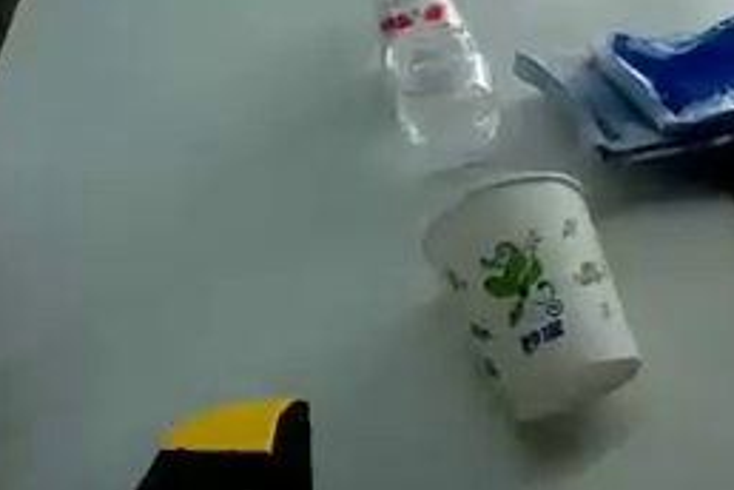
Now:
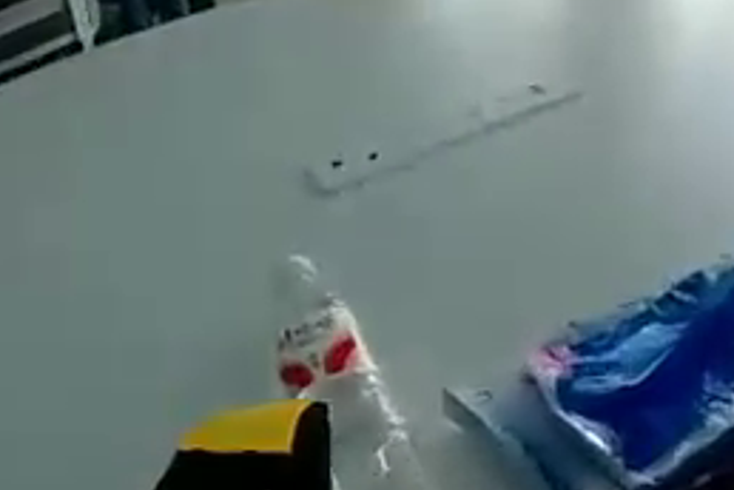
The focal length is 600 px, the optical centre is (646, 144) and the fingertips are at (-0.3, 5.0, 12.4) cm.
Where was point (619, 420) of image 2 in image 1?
[660, 84]
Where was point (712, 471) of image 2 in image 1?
[732, 134]
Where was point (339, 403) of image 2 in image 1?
[431, 43]
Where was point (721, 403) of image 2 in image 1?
out of view
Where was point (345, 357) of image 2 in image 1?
[441, 13]
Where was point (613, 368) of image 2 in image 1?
[660, 41]
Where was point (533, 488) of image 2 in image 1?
[580, 119]
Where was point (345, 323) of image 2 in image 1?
out of view
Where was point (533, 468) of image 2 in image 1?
[584, 108]
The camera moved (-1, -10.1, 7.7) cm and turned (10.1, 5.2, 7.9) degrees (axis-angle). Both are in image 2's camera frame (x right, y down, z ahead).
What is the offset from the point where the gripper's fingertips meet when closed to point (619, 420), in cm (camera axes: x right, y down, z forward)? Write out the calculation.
Same point in image 1: (660, 84)
Lens distortion: too large to triangulate
Estimated depth ≈ 25.3 cm
Right of the camera ≈ -1.2 cm
Down from the camera ≈ 12.6 cm
Offset = (right, down, depth) - fingertips = (-1.2, 12.6, 25.3) - (-0.3, 5.0, 12.4) = (-0.9, 7.6, 12.9) cm
Would closing now pinch that exact spot? no
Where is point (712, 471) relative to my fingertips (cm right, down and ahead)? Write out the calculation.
Same point in image 1: (732, 134)
Lens distortion: too large to triangulate
Estimated depth ≈ 24.3 cm
Right of the camera ≈ 3.0 cm
Down from the camera ≈ 14.9 cm
Offset = (right, down, depth) - fingertips = (3.0, 14.9, 24.3) - (-0.3, 5.0, 12.4) = (3.3, 9.9, 11.9) cm
Would closing now pinch that exact spot? no
